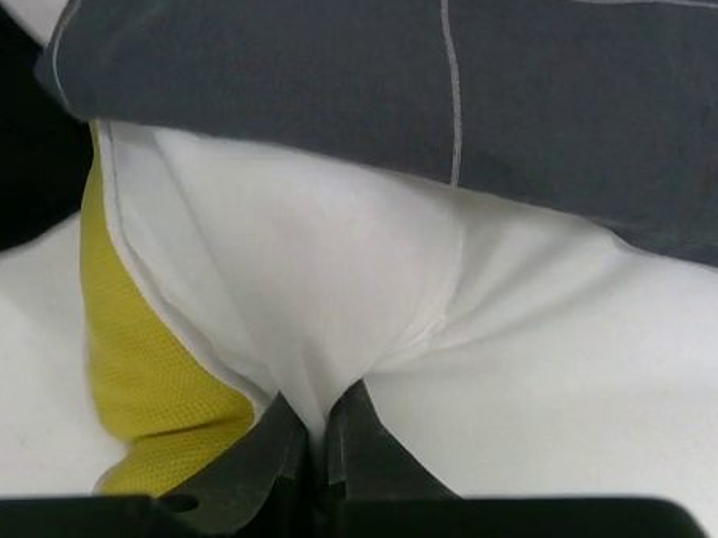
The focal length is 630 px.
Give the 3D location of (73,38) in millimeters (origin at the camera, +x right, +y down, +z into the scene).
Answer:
(-74, -60, 164)

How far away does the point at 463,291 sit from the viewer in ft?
0.694

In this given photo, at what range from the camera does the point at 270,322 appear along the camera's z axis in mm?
151

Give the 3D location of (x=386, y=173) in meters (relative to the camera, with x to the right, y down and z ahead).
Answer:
(0.008, -0.026, 0.178)

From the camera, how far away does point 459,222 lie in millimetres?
198

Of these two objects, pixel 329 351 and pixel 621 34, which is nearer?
pixel 329 351

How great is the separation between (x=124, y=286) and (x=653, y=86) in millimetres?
179

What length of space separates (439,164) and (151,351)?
96 mm

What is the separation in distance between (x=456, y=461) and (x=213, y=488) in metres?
0.170

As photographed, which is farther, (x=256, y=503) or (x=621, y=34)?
(x=621, y=34)

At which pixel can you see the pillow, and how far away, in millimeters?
(318, 280), 155 millimeters

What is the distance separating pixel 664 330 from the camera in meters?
0.231

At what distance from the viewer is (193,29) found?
16.9 centimetres

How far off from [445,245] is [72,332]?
166mm

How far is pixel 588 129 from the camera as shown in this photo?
8.03 inches

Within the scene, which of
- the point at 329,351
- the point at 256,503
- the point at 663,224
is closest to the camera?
the point at 256,503

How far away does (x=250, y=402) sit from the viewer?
15.4cm

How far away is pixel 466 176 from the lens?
0.188 metres
